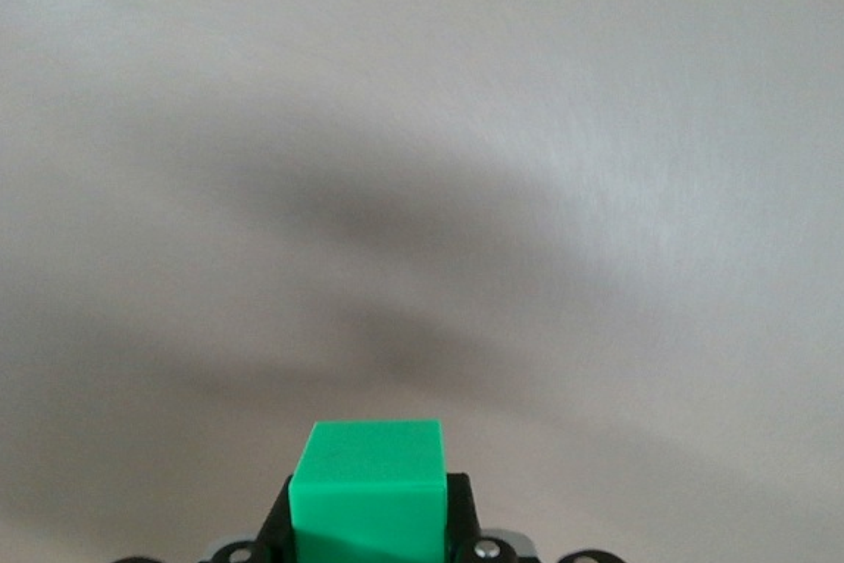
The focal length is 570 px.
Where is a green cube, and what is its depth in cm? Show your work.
Pixel: (368, 493)
Endpoints: (293, 519), (446, 519)
Apparent size = 446 - 293 = 153 px
Real size: about 3.2 cm
Distance = focal length * real size / apparent size = 570 * 3.2 / 153 = 11.9 cm
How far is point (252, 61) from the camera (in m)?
0.25
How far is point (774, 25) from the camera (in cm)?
21.4
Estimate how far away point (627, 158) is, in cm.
23.2
